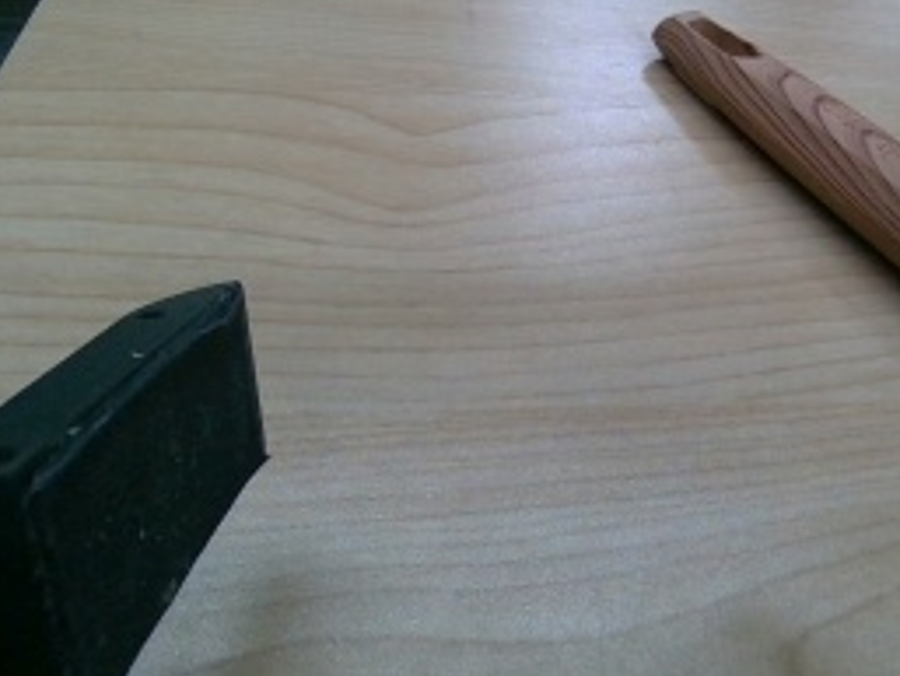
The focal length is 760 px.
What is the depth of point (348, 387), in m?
0.13
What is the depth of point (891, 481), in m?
0.13
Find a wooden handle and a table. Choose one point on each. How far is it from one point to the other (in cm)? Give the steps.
Wooden handle: at (863, 183), depth ≈ 16.0 cm
Table: at (478, 313), depth ≈ 14.2 cm
Gap in the image plane ≈ 8.4 cm
Depth gap = 16.0 - 14.2 = 1.8 cm
Total distance = √(gap in the image plane² + depth gap²) = √(8.4² + 1.8²) = 8.6 cm
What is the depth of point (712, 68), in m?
0.19
